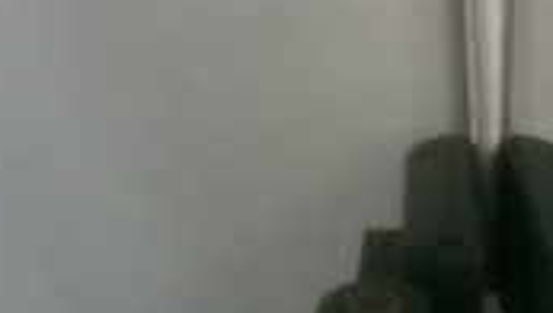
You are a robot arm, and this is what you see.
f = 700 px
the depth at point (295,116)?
11.1 cm

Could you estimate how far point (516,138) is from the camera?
9.2 cm

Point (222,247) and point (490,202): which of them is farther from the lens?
Point (222,247)

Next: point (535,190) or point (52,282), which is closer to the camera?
Point (535,190)

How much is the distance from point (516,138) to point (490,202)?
1.1 cm

